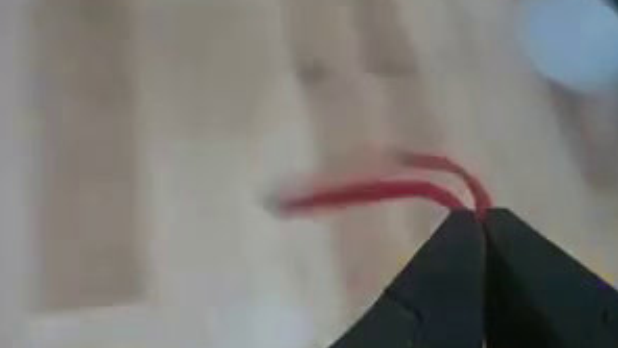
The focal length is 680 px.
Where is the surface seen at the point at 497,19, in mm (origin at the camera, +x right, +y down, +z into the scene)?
(131, -107, 454)

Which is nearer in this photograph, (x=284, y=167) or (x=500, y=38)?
(x=284, y=167)

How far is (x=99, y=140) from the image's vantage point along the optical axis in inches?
13.17

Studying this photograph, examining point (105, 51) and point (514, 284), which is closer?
point (514, 284)

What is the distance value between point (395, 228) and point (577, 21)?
7.10 inches

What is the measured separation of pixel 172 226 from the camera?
0.329 metres

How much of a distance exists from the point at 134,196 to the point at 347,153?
111 millimetres

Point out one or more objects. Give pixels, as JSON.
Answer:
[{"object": "red rubber band", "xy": [372, 184]}]

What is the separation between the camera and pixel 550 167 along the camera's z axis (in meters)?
0.413

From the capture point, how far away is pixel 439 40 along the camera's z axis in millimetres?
429

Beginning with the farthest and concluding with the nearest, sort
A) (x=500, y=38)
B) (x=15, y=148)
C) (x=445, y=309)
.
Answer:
(x=500, y=38), (x=15, y=148), (x=445, y=309)

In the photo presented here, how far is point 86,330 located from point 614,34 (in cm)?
33.0

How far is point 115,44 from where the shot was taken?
0.357m

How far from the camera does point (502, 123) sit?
1.362ft

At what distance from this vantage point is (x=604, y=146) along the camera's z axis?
436mm

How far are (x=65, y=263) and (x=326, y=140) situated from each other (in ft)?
0.457

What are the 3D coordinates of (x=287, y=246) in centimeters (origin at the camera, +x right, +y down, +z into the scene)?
(-0.9, 3.5, 34.1)

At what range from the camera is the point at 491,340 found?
0.091 m
